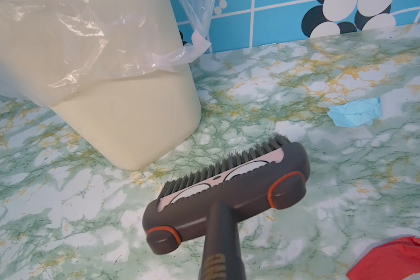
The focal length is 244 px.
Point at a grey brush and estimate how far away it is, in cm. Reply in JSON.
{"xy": [225, 188], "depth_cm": 15.8}
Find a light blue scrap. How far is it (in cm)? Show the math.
Pixel: (356, 112)
Edges: (331, 119), (381, 107)
Size in pixels = sqrt((381 - 331)^2 + (119 - 107)^2) = 51 px
True size: about 7.2 cm
Distance = focal length * true size / size in pixels = 244 * 7.2 / 51 = 34.4 cm
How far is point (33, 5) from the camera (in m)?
0.193
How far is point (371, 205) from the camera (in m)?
0.303
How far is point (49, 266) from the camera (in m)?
0.364
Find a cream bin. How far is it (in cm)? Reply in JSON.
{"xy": [81, 56], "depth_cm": 23.3}
